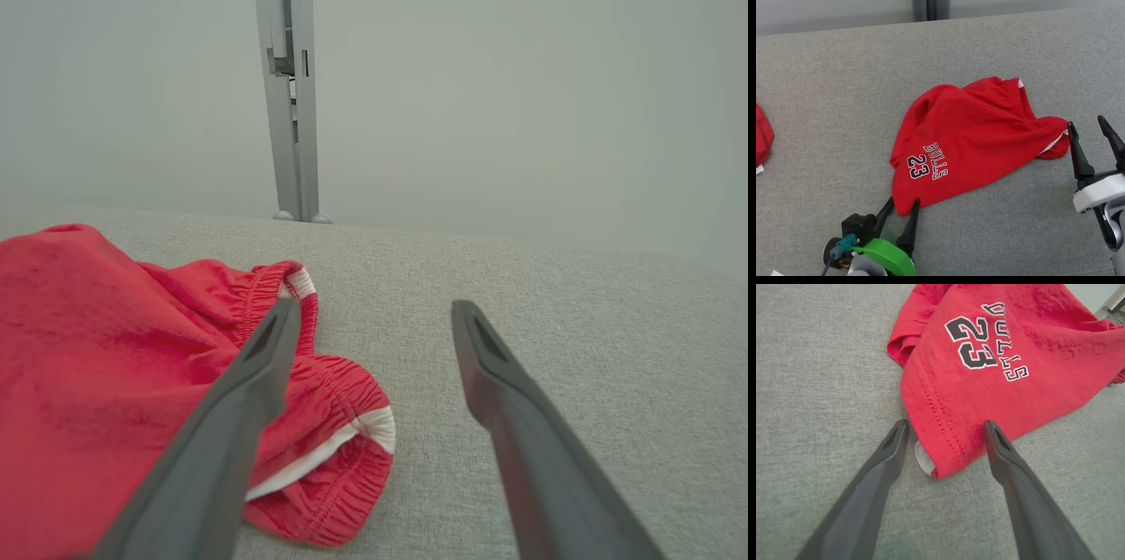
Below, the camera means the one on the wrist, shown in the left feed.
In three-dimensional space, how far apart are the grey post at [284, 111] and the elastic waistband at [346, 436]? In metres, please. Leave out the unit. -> 0.57
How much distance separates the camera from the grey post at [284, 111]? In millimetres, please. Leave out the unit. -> 602
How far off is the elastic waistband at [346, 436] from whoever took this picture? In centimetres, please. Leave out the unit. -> 15
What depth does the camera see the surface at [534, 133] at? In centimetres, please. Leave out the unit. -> 60
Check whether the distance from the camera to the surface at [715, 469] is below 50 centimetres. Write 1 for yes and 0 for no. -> 1
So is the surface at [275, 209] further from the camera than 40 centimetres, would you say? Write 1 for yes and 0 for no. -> 1
